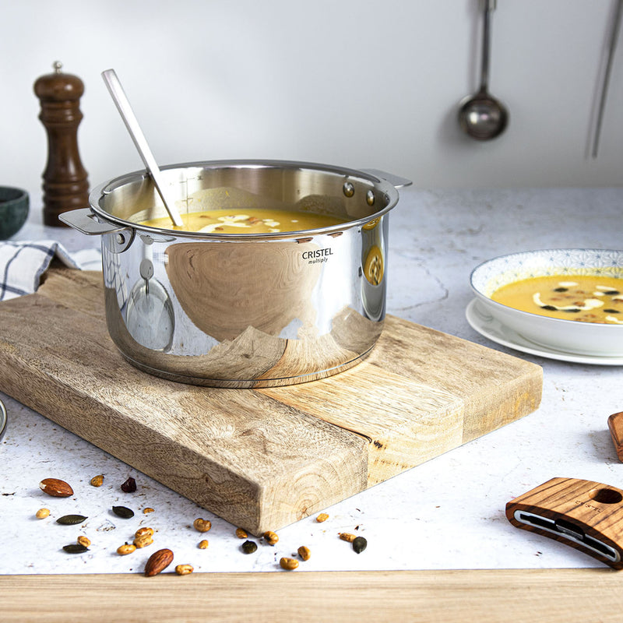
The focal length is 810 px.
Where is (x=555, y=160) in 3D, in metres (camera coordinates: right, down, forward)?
(0.61, -0.38, 2.04)

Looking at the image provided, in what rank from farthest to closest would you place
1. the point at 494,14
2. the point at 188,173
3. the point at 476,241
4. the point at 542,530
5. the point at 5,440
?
the point at 494,14 → the point at 476,241 → the point at 188,173 → the point at 5,440 → the point at 542,530

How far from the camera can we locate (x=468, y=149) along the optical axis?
202 cm

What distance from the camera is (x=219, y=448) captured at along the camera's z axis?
2.33 ft

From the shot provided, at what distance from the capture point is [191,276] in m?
0.79

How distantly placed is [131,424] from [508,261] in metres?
0.61

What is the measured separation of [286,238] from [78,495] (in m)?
0.30

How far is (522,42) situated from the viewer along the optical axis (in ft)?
6.33

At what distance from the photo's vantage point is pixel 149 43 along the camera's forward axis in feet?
6.29

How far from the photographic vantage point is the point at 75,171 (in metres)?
1.68

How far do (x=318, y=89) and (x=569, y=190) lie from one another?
669mm

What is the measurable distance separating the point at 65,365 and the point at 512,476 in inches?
18.9

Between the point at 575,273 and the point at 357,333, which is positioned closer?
the point at 357,333

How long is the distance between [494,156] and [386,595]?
1.61 m

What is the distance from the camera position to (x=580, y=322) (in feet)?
3.03

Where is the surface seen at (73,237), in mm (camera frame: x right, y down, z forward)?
(-474, -147, 1618)

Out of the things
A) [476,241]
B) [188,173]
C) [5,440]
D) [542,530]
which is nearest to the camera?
[542,530]

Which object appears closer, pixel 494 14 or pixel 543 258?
pixel 543 258

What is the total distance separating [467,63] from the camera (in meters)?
1.94

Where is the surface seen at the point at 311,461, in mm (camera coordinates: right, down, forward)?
(0, 127, 689)

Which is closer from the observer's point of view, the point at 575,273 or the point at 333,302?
the point at 333,302

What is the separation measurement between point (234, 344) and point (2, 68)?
1.41m

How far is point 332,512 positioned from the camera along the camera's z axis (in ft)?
2.30
